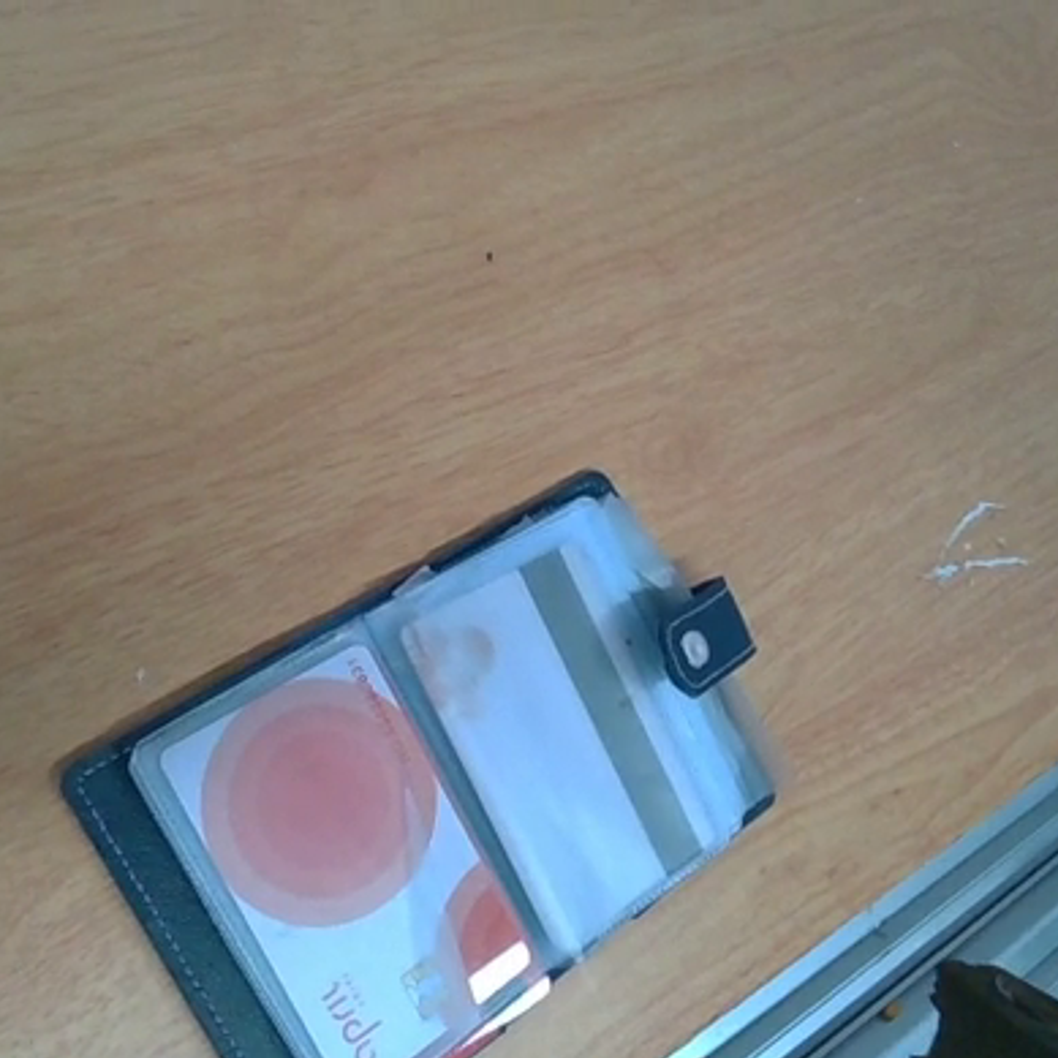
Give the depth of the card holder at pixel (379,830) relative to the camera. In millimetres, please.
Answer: 237 mm
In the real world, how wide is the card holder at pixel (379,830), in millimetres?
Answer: 99 mm
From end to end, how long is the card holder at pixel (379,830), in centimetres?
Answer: 16.1 cm
